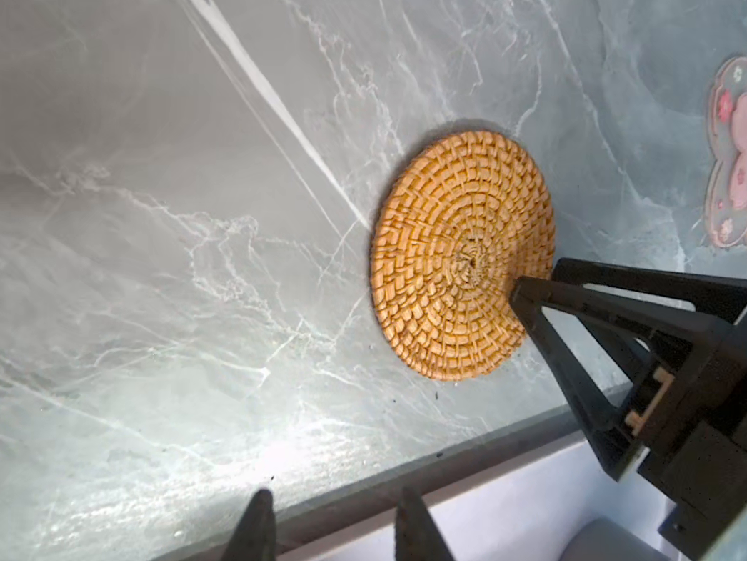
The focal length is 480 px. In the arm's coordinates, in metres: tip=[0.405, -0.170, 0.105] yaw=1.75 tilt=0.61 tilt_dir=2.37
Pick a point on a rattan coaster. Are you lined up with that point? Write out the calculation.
Rattan coaster: at (465, 225)
Going straight down, the gripper lands at: (218, 367)
Offset right in the picture ~ 0.108 m
Offset up in the picture ~ 0.042 m
Picture right, in the arm's axes = (cos(yaw), sin(yaw)) = (cos(1.75), sin(1.75)) = (-0.178, 0.984)
Picture up, in the arm's axes = (-sin(yaw), cos(yaw)) = (-0.984, -0.178)
Move = offset right * picture right + offset up * picture up = 0.108 * (-0.178, 0.984) + 0.042 * (-0.984, -0.178) = (-0.061, 0.099) m
Goal = tip + move = (0.405, -0.170) + (-0.061, 0.099) = (0.344, -0.071) m
Distance to move = sqrt((-0.061)**2 + 0.099**2) = 0.116 m
Lined up (within 0.02 m)? 0.116 >= 0.02, so no
